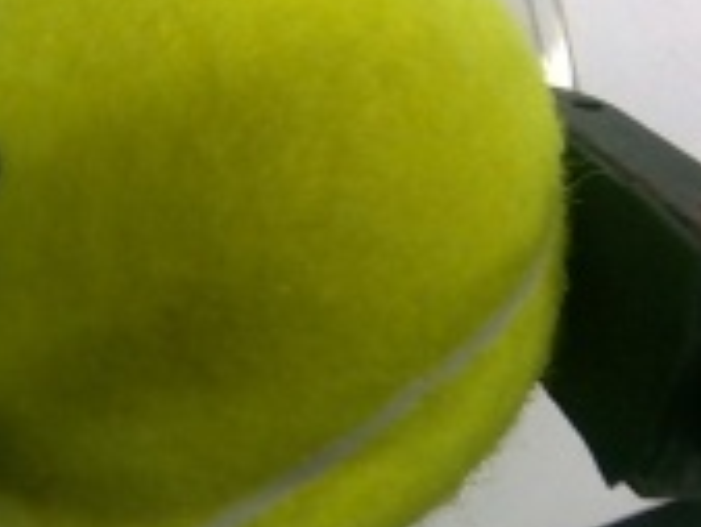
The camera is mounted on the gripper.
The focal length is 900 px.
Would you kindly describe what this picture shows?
A close-up, slightly blurry view shows a fuzzy yellow-green tennis ball with a pale curved seam, next to a dark angular part on the right, against a light background.
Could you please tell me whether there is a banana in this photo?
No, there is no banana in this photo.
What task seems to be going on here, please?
Grasping or handling a tennis ball.
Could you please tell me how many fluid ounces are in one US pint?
There are 16 US fluid ounces in one US pint.
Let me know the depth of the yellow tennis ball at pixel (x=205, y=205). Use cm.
6.3
